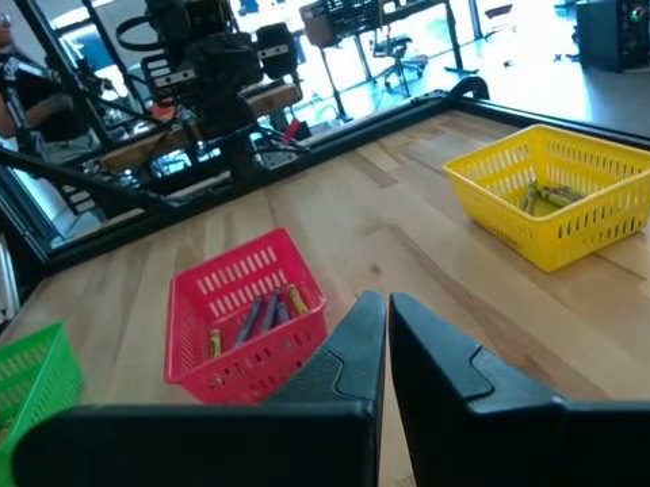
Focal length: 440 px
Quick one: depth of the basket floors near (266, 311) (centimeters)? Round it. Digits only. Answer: 40
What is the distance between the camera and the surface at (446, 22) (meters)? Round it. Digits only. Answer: 4.25
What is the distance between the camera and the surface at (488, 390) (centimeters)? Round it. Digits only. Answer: 6
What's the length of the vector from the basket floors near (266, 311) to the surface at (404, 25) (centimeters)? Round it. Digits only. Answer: 441
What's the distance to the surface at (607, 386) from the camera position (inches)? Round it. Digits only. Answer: 9
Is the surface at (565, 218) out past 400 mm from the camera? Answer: No.
